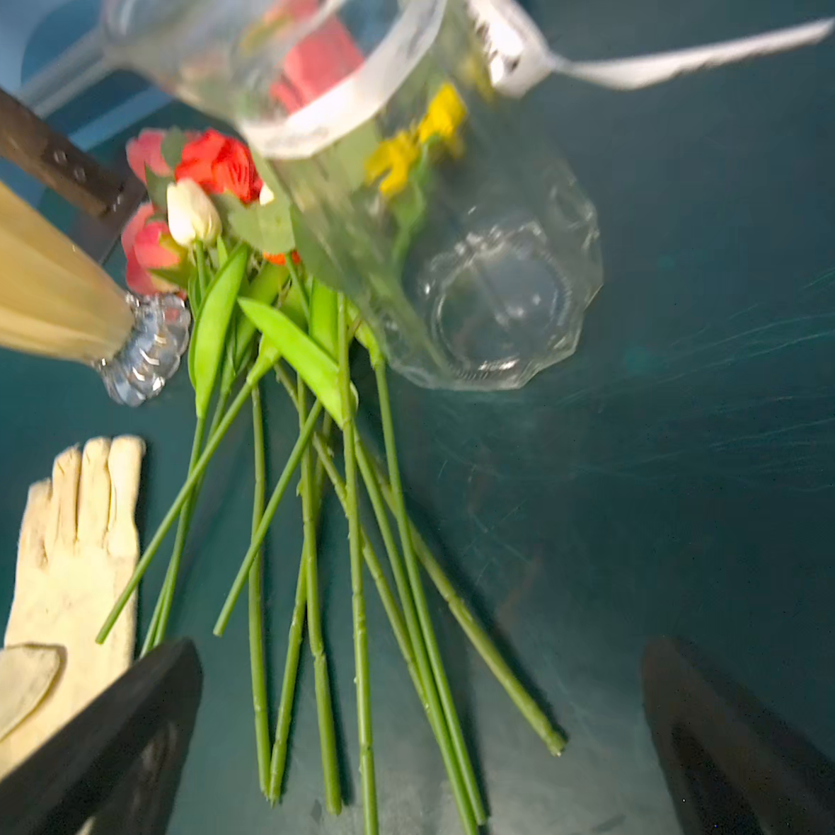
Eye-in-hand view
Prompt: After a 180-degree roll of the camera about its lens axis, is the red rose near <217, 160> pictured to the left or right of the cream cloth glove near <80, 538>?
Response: left

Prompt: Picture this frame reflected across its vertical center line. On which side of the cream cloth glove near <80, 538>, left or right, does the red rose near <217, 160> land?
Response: left

